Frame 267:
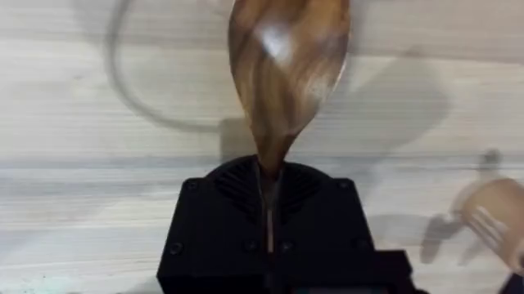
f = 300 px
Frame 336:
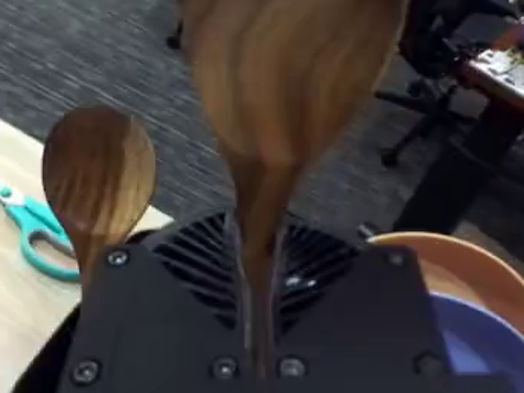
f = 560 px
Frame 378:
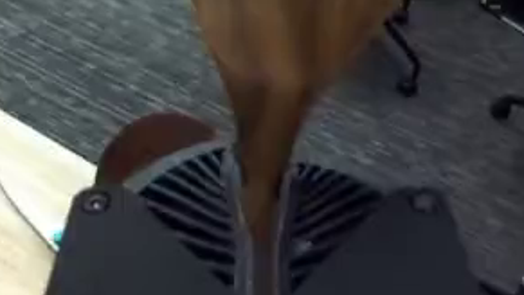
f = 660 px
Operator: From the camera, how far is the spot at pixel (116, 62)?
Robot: 93.8 inches
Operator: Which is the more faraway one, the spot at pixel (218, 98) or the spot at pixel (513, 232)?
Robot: The spot at pixel (218, 98)
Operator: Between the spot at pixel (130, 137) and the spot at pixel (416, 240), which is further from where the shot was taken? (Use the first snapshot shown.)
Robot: The spot at pixel (416, 240)
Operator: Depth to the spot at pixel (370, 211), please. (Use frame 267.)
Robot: 10.6 inches
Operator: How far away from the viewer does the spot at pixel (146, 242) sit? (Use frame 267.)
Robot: 10.0 inches
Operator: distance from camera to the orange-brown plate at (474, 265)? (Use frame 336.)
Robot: 18.8 inches
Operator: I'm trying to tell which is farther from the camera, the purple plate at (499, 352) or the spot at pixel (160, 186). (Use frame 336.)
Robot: The spot at pixel (160, 186)
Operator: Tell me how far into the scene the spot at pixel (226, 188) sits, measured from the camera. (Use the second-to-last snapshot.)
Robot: 77.7 inches
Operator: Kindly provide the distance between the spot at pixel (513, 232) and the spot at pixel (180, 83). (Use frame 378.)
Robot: 47.0 inches
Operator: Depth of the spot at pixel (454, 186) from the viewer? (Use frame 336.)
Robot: 61.6 inches
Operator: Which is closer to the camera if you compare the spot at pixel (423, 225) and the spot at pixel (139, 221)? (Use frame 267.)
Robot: The spot at pixel (139, 221)
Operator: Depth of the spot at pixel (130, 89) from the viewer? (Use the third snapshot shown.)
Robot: 89.1 inches
